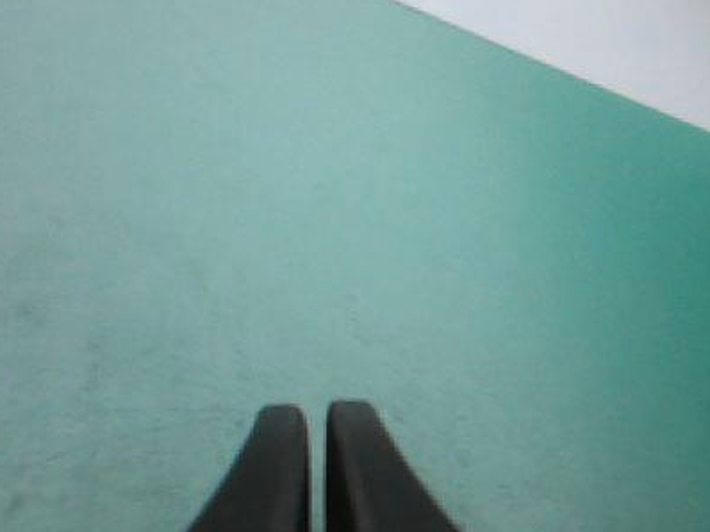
Q: Depth difference? the surface at <216, 297> vs. the surface at <118, 490>. Give it in centimetres.
A: roughly 7.3 cm
Q: Depth difference? the surface at <102, 34> vs. the surface at <91, 404>. Give it in centimetres.
A: roughly 8.9 cm
Q: Along the viewing direction, how far away is the surface at <291, 318>? Give it in centimetres.
A: roughly 48.4 cm
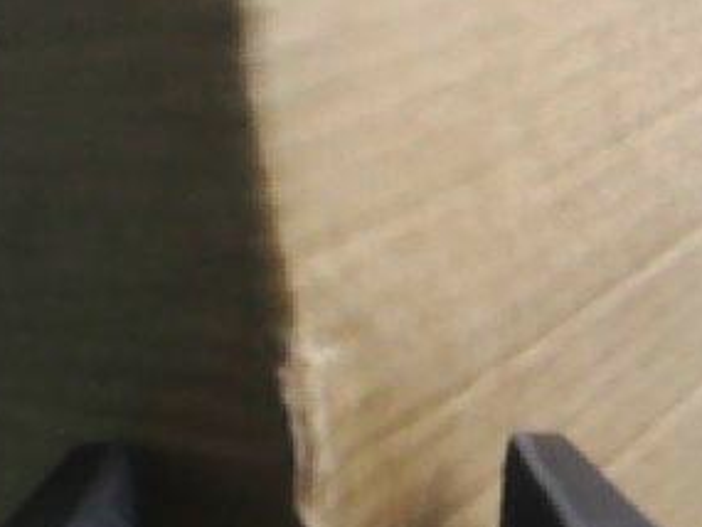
Q: Depth difference? the surface at <552, 62> vs. the surface at <94, 336>. Give it in centimetres.
A: roughly 2.9 cm
Q: Along the viewing direction, how far away is the surface at <486, 387>? Give it in centimetres.
A: roughly 13.6 cm
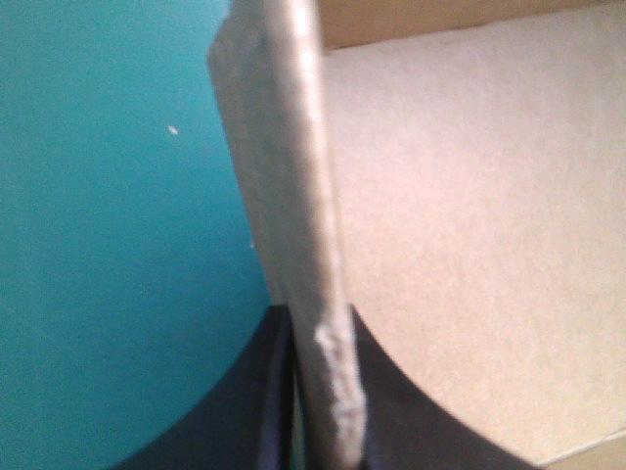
Q: Along the viewing direction, how far away is the surface at <107, 337>? Give it in centimetres.
A: roughly 30.0 cm
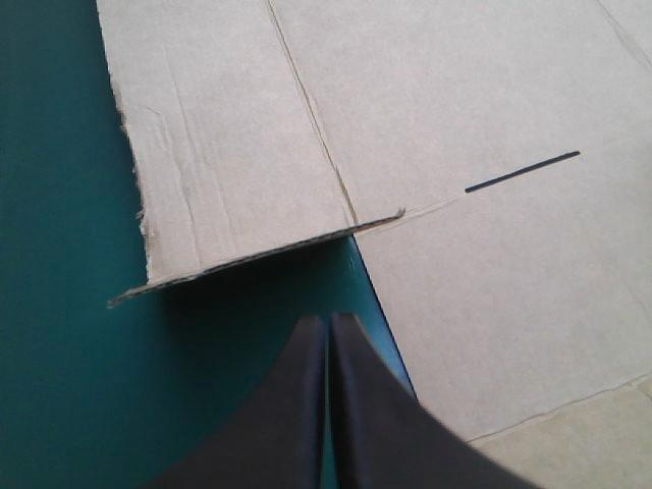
Q: Along the viewing direction, how far away is the surface at <470, 183>? Give it in centimetres.
A: roughly 25.0 cm
